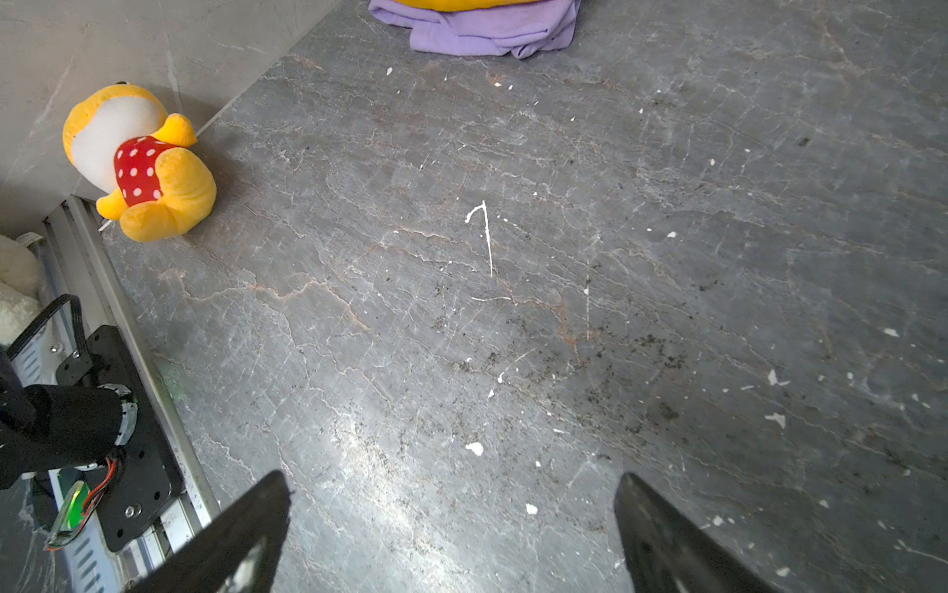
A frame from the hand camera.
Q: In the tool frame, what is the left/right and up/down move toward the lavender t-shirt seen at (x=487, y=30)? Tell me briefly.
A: Shift 0.024 meters to the right and 0.160 meters up.
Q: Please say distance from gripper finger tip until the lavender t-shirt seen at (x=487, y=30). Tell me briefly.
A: Something like 0.375 meters.
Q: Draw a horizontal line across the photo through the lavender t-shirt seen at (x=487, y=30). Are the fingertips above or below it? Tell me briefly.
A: The fingertips appear below the lavender t-shirt seen at (x=487, y=30) in the photo.
